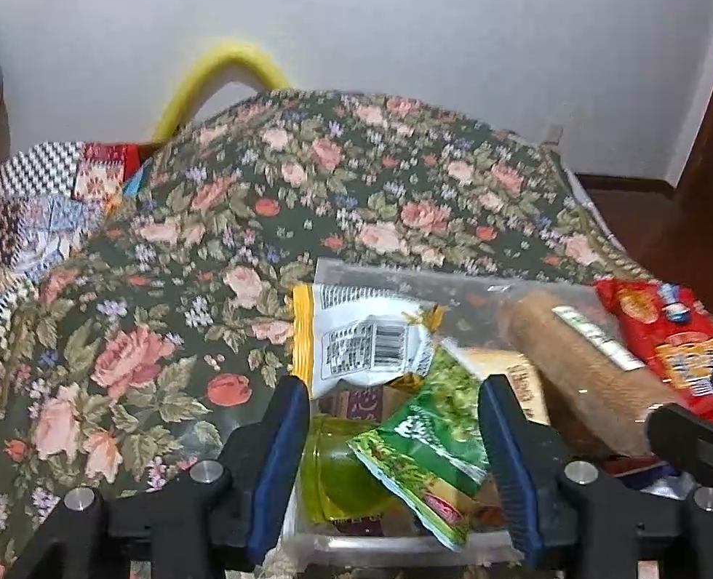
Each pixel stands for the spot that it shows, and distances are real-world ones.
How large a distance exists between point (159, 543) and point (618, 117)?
2.145 m

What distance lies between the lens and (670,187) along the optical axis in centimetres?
188.9

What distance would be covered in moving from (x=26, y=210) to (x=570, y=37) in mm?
1808

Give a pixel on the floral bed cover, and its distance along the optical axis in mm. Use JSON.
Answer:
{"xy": [323, 182], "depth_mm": 538}

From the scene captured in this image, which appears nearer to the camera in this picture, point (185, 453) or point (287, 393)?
point (287, 393)

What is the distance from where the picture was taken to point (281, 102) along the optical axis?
2.198ft

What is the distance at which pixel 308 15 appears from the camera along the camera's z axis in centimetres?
122.5

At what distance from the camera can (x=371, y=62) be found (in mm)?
1371

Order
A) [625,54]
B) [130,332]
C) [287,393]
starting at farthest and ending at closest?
[625,54] → [130,332] → [287,393]

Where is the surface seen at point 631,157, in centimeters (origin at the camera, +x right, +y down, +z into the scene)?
(132.6, -64.0, 181.0)

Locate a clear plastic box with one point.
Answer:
(396, 547)

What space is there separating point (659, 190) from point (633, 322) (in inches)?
90.85

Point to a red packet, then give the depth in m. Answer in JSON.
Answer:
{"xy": [672, 342], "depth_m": 0.202}

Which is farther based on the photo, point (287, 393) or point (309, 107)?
point (309, 107)

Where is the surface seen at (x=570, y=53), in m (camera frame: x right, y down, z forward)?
(0.815, -0.920, 1.419)

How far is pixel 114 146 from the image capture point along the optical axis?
80.5cm

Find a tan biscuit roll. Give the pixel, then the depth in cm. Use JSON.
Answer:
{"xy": [585, 378], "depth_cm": 17.9}

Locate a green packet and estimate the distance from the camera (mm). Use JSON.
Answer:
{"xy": [432, 444], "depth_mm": 157}

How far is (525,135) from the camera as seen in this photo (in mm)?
1655

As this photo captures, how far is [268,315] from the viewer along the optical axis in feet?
1.162

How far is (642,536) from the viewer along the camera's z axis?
0.059m

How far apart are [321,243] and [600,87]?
1696 millimetres
